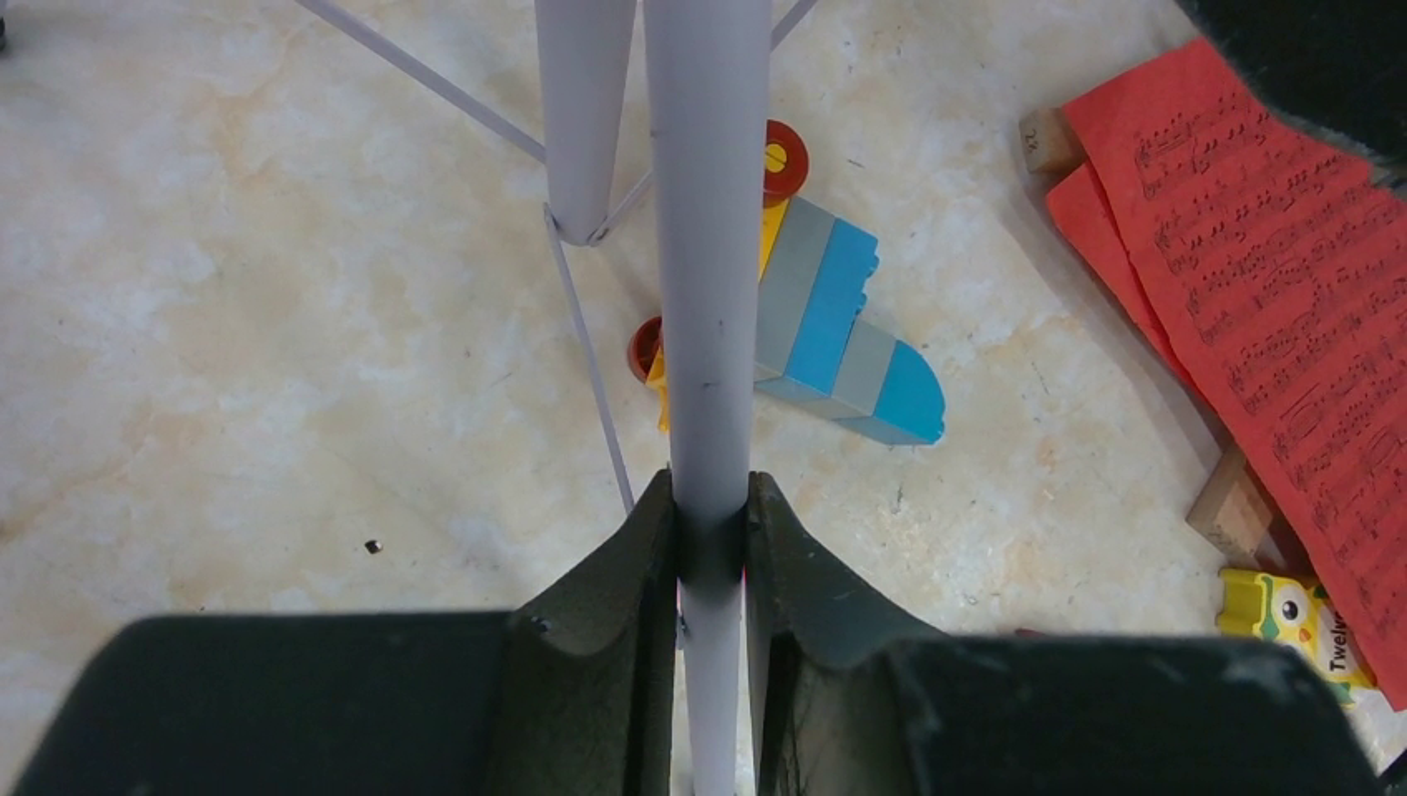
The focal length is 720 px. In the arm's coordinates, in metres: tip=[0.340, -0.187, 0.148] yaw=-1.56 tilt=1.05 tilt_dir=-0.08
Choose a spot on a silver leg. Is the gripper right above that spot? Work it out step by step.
Silver leg: at (705, 37)
Where the gripper would land: (656, 506)
Offset right in the image ≈ -0.017 m, ignoring height (the point only appears right of the landing spot because of the viewpoint)
Offset up in the image ≈ 0.039 m
Image right, in the arm's axes = (cos(yaw), sin(yaw)) = (cos(-1.56), sin(-1.56)) = (0.011, -1.000)
Image up, in the arm's axes = (-sin(yaw), cos(yaw)) = (1.000, 0.011)
Move = offset right × image right + offset up × image up = -0.017 × (0.011, -1.000) + 0.039 × (1.000, 0.011) = (0.039, 0.017) m
Target = tip + move = (0.340, -0.187) + (0.039, 0.017) = (0.379, -0.170) m
Distance to move = √(0.039² + 0.017²) = 0.043 m
Lined up (within 0.02 m)? 0.043 ≥ 0.02, so no
